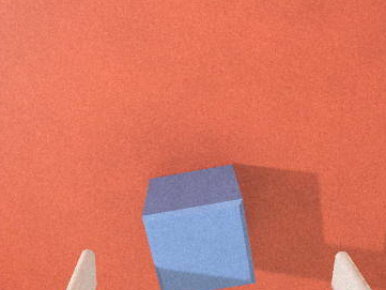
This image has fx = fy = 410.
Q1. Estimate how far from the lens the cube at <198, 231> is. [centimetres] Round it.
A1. 11

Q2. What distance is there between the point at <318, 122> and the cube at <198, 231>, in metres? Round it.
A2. 0.05

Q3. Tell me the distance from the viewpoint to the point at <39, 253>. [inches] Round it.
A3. 6

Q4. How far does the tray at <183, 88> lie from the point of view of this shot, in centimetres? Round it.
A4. 13

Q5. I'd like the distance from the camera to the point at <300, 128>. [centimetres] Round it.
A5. 13

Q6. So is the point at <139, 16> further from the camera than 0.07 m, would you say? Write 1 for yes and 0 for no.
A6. 1

